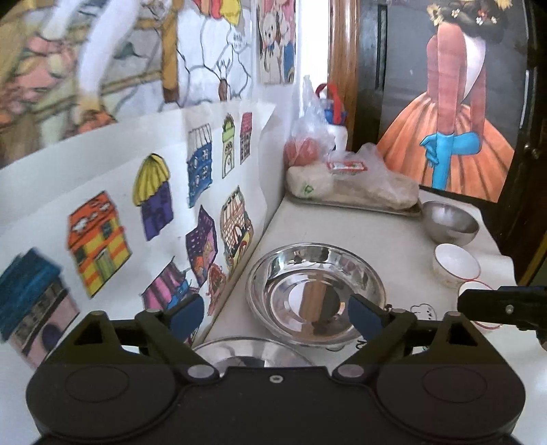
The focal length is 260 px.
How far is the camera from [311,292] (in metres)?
0.311

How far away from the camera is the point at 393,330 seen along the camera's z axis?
81mm

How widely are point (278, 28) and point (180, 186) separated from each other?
1.154ft

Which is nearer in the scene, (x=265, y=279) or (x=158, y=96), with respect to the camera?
(x=158, y=96)

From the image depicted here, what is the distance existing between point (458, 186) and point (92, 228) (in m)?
1.075

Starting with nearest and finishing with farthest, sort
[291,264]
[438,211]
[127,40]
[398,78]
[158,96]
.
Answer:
[127,40]
[158,96]
[291,264]
[438,211]
[398,78]

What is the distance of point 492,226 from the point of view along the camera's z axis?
0.833 meters

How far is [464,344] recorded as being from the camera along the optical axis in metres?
0.064

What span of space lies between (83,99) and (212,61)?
14.0 centimetres

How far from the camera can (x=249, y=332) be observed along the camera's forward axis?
271mm

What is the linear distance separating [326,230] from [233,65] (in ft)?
1.002

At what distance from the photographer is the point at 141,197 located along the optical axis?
0.467ft

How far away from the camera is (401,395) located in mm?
45

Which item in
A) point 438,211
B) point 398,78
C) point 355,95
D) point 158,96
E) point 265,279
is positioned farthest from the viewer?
point 398,78

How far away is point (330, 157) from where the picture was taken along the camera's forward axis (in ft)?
1.684

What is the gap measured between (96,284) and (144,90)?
116 mm

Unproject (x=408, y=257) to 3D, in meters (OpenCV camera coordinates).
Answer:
(0.217, 0.036, 0.380)

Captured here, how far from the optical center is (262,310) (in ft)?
0.856

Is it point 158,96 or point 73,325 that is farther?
point 158,96

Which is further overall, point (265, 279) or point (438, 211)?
point (438, 211)

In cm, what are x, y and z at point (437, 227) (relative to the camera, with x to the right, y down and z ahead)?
(27.9, -1.5, 37.8)

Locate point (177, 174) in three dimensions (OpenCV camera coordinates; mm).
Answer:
(-72, -44, 172)

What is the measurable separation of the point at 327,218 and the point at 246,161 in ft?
0.696
